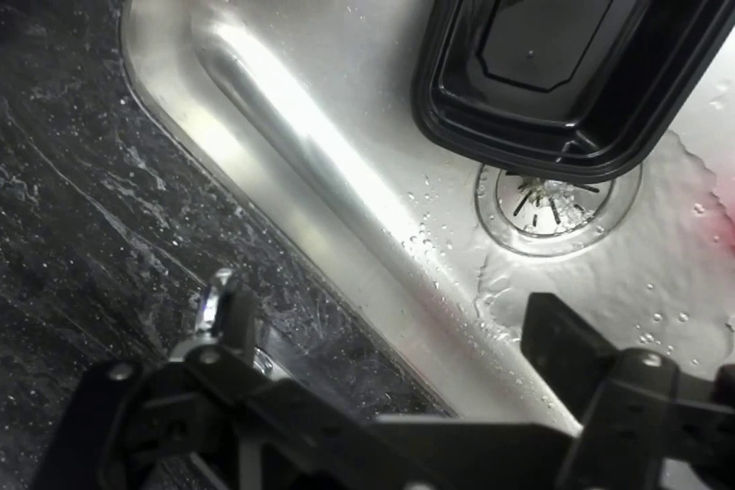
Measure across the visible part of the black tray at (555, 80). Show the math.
Actual size ≈ 15.2 cm
Edge pixels: (412, 91), (689, 91)
Size in pixels = 689 − 412 = 277 px
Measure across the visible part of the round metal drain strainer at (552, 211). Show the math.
Actual size ≈ 10.7 cm
Edge pixels: (478, 211), (627, 211)
Size in pixels = 627 − 478 = 149 px
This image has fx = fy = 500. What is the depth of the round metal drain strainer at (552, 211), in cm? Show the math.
Depth = focal length × actual size / size in pixels = 500 × 10.7 / 149 = 35.9 cm
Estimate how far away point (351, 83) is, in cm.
33.5
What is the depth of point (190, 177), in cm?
23.0
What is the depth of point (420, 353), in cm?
31.3
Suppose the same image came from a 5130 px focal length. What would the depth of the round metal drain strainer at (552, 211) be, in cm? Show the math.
Depth = focal length × actual size / size in pixels = 5130 × 10.7 / 149 = 368.4 cm
